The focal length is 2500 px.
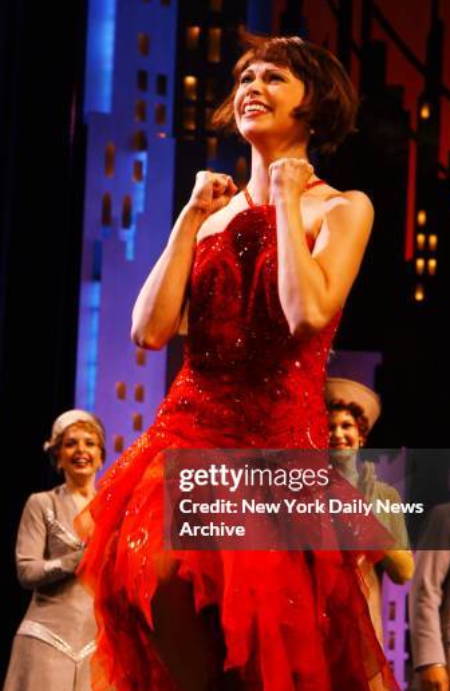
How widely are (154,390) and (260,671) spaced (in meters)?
4.58

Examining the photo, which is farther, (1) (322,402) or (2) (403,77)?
(2) (403,77)

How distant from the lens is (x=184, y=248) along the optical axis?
378 cm

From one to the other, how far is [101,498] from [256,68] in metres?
0.74

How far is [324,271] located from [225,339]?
0.65 feet

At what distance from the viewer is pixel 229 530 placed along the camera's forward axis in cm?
349

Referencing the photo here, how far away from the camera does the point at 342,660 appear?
11.8 feet

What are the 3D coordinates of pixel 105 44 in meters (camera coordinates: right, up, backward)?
(-0.39, 0.97, -8.03)

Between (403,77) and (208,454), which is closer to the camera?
(208,454)

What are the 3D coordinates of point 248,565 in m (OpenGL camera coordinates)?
(0.03, -0.31, -3.48)

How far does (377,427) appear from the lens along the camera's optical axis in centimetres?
783

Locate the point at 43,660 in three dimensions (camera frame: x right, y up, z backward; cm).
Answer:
(-52, -91, -719)

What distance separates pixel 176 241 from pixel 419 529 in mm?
3494

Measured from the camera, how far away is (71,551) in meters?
7.36

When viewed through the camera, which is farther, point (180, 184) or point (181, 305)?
point (180, 184)

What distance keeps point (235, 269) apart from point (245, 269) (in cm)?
2

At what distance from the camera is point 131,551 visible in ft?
11.6

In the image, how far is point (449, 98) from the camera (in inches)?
319

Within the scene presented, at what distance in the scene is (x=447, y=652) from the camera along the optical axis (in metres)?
6.83

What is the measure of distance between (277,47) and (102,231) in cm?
406

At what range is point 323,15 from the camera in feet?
26.6
